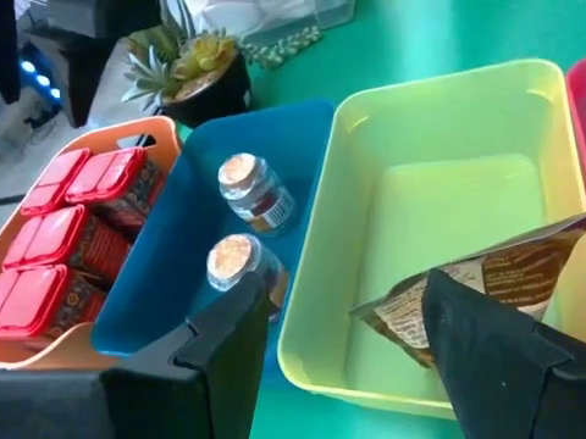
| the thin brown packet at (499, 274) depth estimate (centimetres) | 14.9 |
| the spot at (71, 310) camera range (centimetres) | 26.8 |
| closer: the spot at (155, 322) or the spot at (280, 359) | spot at (280, 359) |
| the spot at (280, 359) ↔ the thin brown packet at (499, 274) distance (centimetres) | 10.4 |
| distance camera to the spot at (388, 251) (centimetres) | 28.6 |
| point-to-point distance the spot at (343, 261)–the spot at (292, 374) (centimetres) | 9.7 |
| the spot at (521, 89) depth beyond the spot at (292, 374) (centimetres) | 5.4 |
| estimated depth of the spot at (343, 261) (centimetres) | 26.4 |
